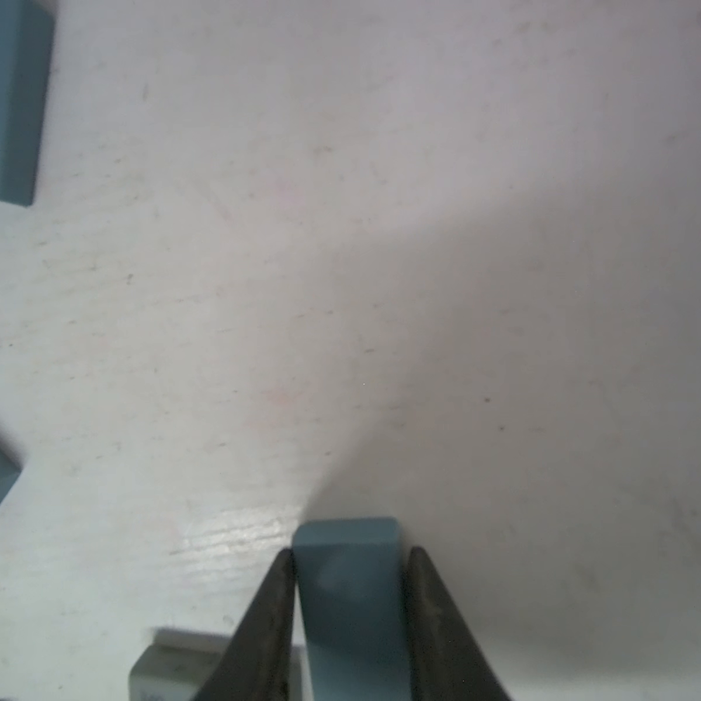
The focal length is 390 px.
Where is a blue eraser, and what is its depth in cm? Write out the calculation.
Location: (347, 553)
Endpoints: (303, 615), (403, 608)
Size in the image = sqrt((403 - 303)^2 + (615 - 608)^2) = 100 px
Physical size: about 2.2 cm
Depth = focal length * physical size / size in the image = 390 * 2.2 / 100 = 8.6 cm
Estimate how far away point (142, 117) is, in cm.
8.3
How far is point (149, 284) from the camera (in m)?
0.088
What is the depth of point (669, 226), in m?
0.073
